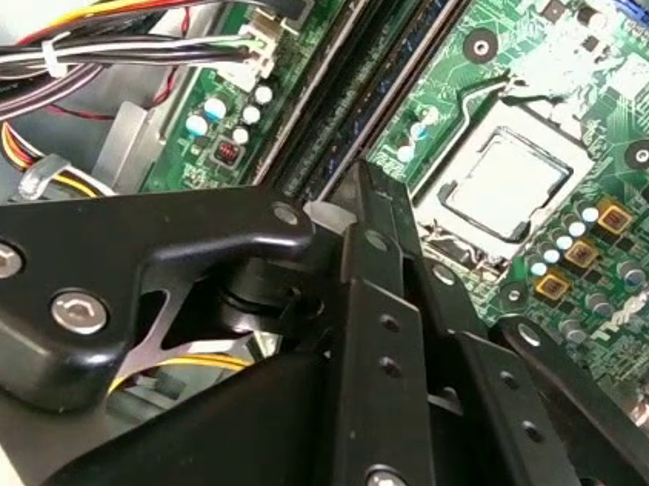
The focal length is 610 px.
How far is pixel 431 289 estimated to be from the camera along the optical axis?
4.84 inches

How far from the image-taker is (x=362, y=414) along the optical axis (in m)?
0.074

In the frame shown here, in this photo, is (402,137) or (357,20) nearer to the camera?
(357,20)

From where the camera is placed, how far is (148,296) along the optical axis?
9.8cm

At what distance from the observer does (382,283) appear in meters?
0.109

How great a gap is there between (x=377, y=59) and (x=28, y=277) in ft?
0.535

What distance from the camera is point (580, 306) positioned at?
0.262 m

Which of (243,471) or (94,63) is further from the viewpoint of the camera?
(94,63)

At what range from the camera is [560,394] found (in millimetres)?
110

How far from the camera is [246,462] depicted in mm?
69

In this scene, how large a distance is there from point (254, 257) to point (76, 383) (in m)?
0.046

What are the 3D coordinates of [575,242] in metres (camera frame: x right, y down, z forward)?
(0.099, 0.000, 0.240)

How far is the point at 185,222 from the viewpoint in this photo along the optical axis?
10.1 cm

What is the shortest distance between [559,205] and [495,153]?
3.4 cm

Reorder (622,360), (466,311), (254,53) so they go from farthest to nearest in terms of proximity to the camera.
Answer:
1. (622,360)
2. (254,53)
3. (466,311)

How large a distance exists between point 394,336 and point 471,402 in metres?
0.015

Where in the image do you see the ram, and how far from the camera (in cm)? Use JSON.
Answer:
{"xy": [400, 49], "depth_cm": 20.8}

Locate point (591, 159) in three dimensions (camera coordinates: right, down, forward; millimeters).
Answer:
(99, -31, 225)
